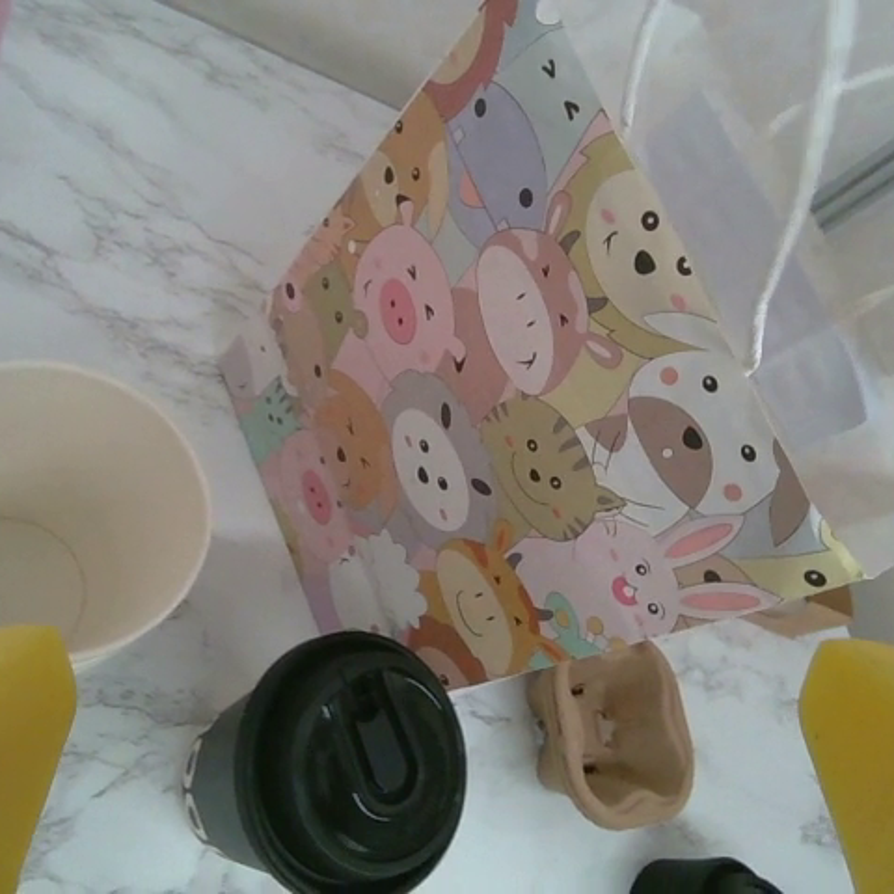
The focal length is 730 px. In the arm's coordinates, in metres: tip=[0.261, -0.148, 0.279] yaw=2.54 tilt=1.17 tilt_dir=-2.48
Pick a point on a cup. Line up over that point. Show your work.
Cup: at (328, 781)
Spot straight below the gripper: (41, 805)
Gap right in the picture: about 0.061 m
Gap up in the picture: about 0.004 m
Picture right, in the arm's axes = (cos(yaw), sin(yaw)) = (cos(2.54), sin(2.54)) = (-0.824, 0.566)
Picture up, in the arm's axes = (-sin(yaw), cos(yaw)) = (-0.566, -0.824)
Move = gap right * picture right + gap up * picture up = 0.061 * (-0.824, 0.566) + 0.004 * (-0.566, -0.824) = (-0.053, 0.031) m
Target = tip + move = (0.261, -0.148) + (-0.053, 0.031) = (0.208, -0.117) m
Distance to move = sqrt((-0.053)^2 + 0.031^2) = 0.061 m
Lined up already (within 0.02 m)? 0.061 >= 0.02, so no
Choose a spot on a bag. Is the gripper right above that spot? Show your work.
Bag: at (528, 464)
Spot straight below the gripper: (41, 805)
Gap right in the picture: about 0.094 m
Gap up in the picture: about 0.101 m
Picture right, in the arm's axes = (cos(yaw), sin(yaw)) = (cos(2.54), sin(2.54)) = (-0.824, 0.566)
Picture up, in the arm's axes = (-sin(yaw), cos(yaw)) = (-0.566, -0.824)
Move = gap right * picture right + gap up * picture up = 0.094 * (-0.824, 0.566) + 0.101 * (-0.566, -0.824) = (-0.135, -0.030) m
Target = tip + move = (0.261, -0.148) + (-0.135, -0.030) = (0.126, -0.178) m
Distance to move = sqrt((-0.135)^2 + (-0.030)^2) = 0.138 m
Lined up (within 0.02 m)? 0.138 >= 0.02, so no
